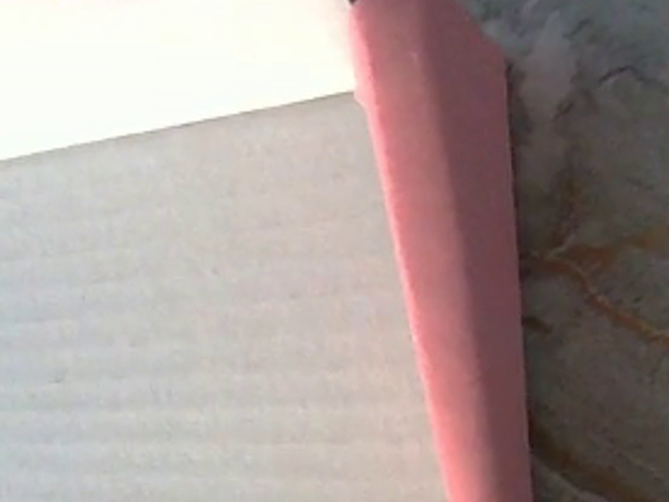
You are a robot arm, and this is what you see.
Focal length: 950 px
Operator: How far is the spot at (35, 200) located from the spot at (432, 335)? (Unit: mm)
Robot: 75 mm
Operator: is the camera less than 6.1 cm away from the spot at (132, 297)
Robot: no
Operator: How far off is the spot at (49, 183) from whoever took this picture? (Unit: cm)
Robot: 12.8 cm
